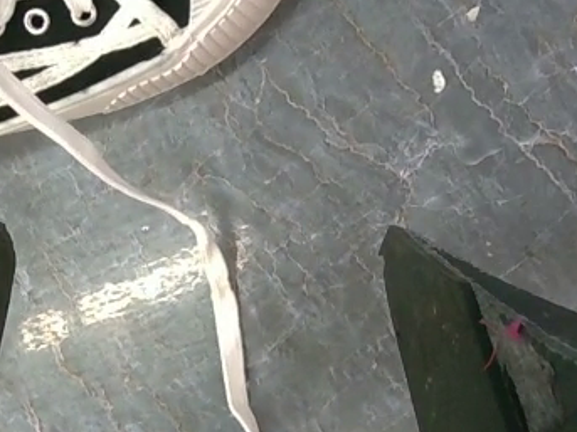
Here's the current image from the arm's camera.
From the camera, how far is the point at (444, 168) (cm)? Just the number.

25.4

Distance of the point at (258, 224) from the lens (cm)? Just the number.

26.2

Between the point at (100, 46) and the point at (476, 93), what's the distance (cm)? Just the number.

13.7

